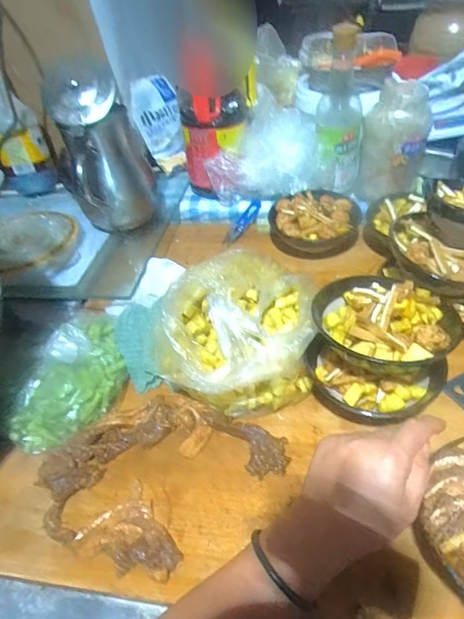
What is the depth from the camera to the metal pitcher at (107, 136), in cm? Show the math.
Edge pixels: (61, 63), (129, 231)
Actual size parallel to the image plane: about 25.4 cm
Size in pixels = sqrt((129 - 61)^2 + (231 - 63)^2) = 181 px
Focal length: about 410 px
Depth = focal length * actual size / size in pixels = 410 * 25.4 / 181 = 57.5 cm
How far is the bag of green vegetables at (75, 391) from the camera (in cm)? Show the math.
Edge pixels: (108, 315), (33, 453)
Actual size parallel to the image plane: about 17.1 cm
Size in pixels = sqrt((108 - 33)^2 + (453 - 315)^2) = 157 px
Depth = focal length * actual size / size in pixels = 410 * 17.1 / 157 = 44.7 cm
